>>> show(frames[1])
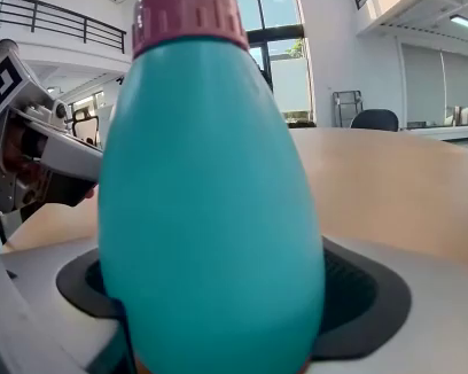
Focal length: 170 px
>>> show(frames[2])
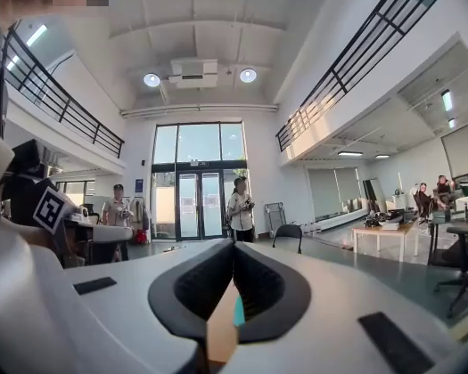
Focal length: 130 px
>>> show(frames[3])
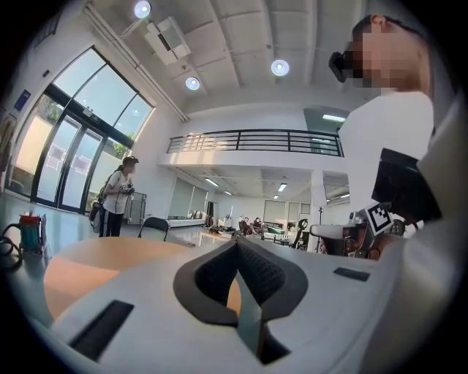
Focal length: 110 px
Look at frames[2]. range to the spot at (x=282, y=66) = 3.07 metres
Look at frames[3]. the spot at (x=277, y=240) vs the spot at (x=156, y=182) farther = the spot at (x=156, y=182)
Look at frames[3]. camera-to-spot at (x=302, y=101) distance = 2.84 metres
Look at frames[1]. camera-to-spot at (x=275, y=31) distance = 2.77 metres
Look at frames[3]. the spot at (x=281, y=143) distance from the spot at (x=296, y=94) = 2.24 metres
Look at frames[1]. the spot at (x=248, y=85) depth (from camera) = 0.11 metres
